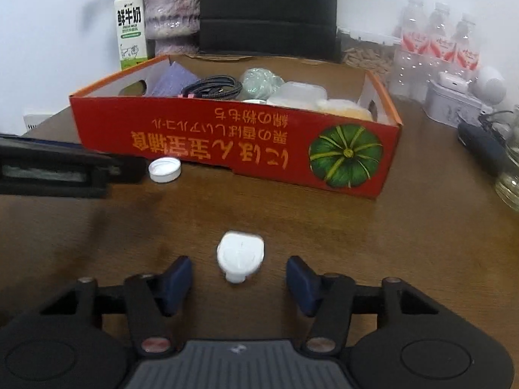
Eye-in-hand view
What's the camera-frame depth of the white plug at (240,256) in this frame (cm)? ~16.7 cm
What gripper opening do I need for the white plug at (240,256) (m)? ~0.028 m
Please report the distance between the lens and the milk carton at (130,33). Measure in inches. ~20.7 in
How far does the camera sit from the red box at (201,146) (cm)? ~24.7 cm
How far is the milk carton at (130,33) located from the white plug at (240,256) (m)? ~0.592 m
